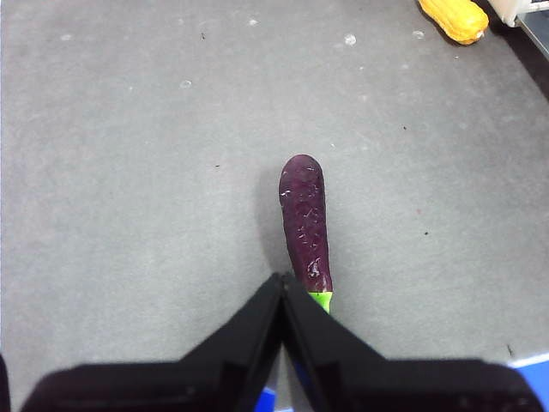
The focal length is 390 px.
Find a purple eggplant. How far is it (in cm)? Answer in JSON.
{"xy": [305, 219], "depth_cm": 33.8}
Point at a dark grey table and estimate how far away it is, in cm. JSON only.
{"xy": [128, 172], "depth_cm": 44.2}
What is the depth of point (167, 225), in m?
0.400
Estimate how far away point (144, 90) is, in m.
0.513
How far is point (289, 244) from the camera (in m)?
0.336
